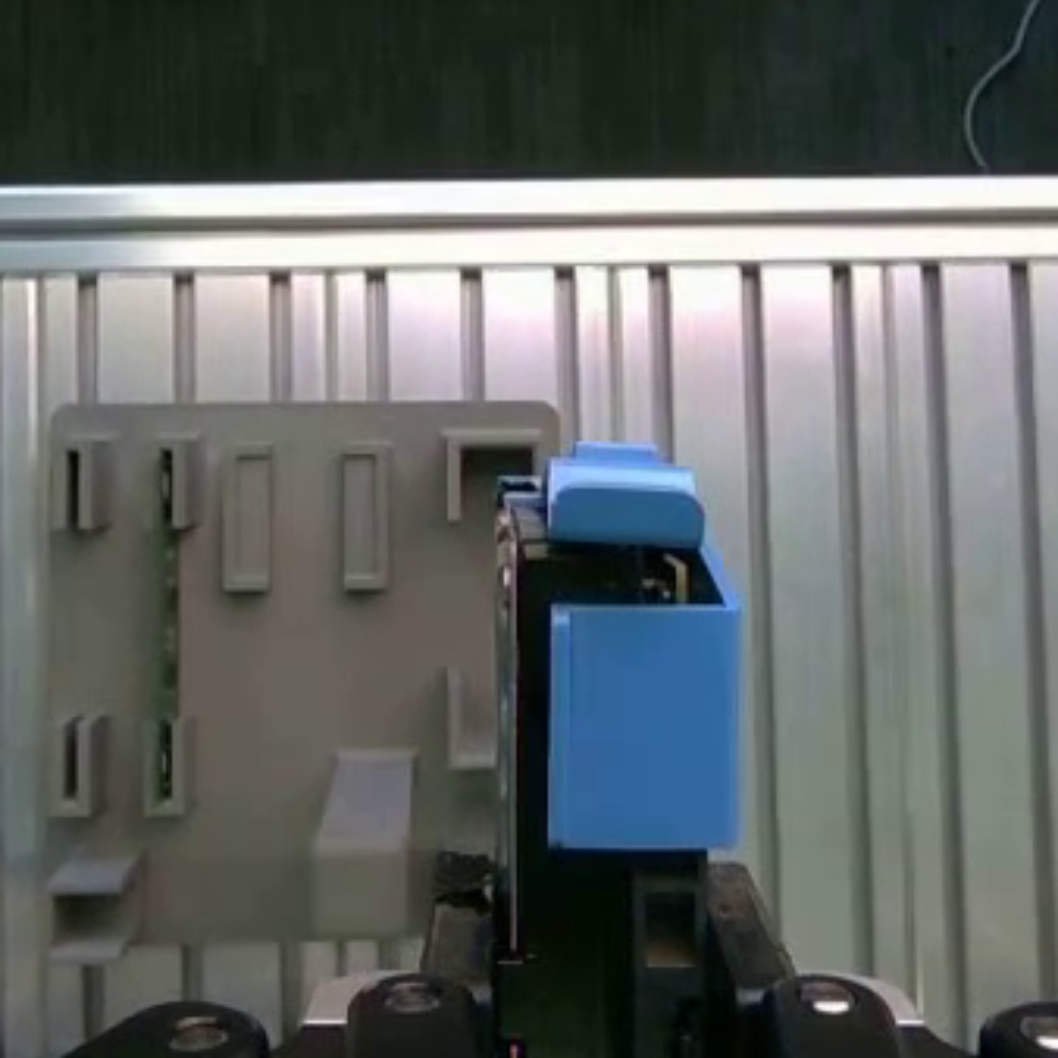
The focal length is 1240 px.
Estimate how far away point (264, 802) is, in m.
0.50
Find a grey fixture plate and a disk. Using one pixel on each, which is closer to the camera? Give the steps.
Grey fixture plate: pixel (289, 680), depth: about 49.8 cm
Disk: pixel (627, 668), depth: about 12.2 cm
Depths: 12.2 < 49.8
Closer: disk
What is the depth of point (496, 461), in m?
0.51
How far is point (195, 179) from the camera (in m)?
1.32
